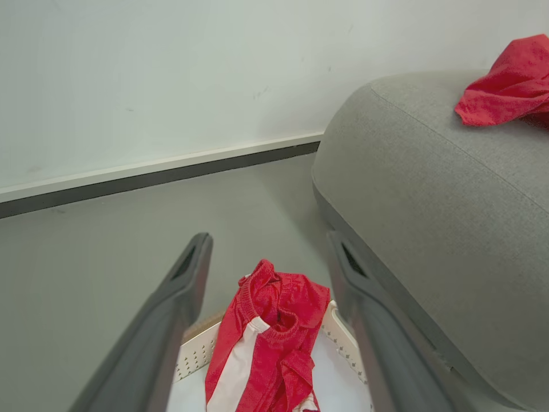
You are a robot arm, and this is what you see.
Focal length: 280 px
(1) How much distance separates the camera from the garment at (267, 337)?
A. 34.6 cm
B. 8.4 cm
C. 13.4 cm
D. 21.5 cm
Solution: A
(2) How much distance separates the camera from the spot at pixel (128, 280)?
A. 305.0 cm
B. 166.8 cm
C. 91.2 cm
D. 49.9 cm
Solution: D
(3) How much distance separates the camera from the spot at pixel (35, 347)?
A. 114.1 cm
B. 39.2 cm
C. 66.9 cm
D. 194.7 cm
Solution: B
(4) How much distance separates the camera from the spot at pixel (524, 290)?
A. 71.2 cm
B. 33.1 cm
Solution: B
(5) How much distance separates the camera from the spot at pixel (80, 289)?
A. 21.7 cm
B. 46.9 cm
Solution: B
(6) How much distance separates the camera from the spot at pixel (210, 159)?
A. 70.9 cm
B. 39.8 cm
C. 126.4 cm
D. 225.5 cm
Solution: A
